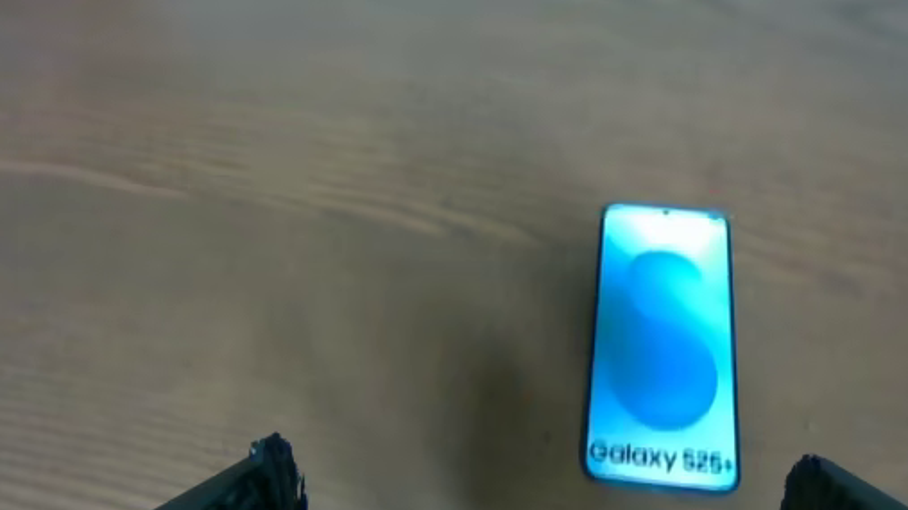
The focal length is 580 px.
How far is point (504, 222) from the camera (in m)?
0.345
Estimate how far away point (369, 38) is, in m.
0.418
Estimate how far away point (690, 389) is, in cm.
28.9
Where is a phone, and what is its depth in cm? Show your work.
Position in the image: (663, 433)
Edge pixels: (593, 341), (734, 353)
Span in the image = √((734 - 593)² + (353 - 341)²) = 142 px
Actual span ≈ 7.3 cm
Depth = focal length × actual span / span in the image = 580 × 7.3 / 142 = 29.8 cm
